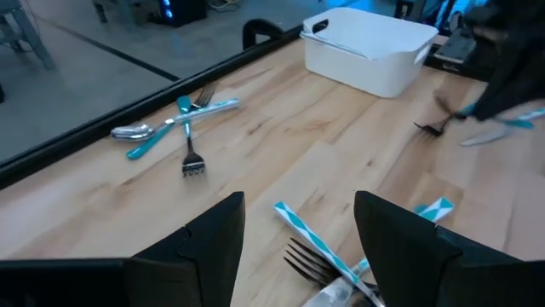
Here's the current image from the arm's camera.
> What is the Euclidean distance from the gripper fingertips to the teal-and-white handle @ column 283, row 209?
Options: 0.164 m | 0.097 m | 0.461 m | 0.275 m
0.164 m
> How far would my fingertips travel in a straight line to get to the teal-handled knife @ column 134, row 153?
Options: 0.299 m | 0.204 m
0.299 m
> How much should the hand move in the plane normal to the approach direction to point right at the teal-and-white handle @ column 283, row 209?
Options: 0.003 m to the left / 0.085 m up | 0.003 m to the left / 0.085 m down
0.003 m to the left / 0.085 m down
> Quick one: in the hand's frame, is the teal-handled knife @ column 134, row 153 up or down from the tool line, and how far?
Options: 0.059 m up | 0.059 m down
0.059 m down
